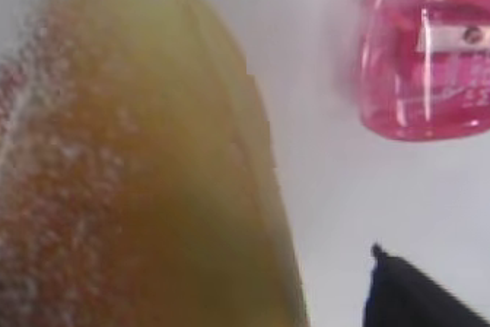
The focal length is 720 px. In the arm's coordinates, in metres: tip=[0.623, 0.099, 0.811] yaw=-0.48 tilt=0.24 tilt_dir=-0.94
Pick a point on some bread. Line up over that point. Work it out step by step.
Bread: at (131, 248)
Where the gripper would land: (167, 309)
Error right in the picture ≈ -0.008 m
Error up in the picture ≈ 0.022 m
Picture right, in the arm's axes = (cos(yaw), sin(yaw)) = (cos(-0.48), sin(-0.48)) = (0.887, -0.462)
Picture up, in the arm's axes = (-sin(yaw), cos(yaw)) = (0.462, 0.887)
Move = error right × picture right + error up × picture up = -0.008 × (0.887, -0.462) + 0.022 × (0.462, 0.887) = (0.003, 0.023) m
New position = tip + move = (0.623, 0.099) + (0.003, 0.023) = (0.626, 0.122) m
Length of the move = √(0.003² + 0.023²) = 0.023 m
Already lined up (within 0.02 m)? 0.023 ≥ 0.02, so no
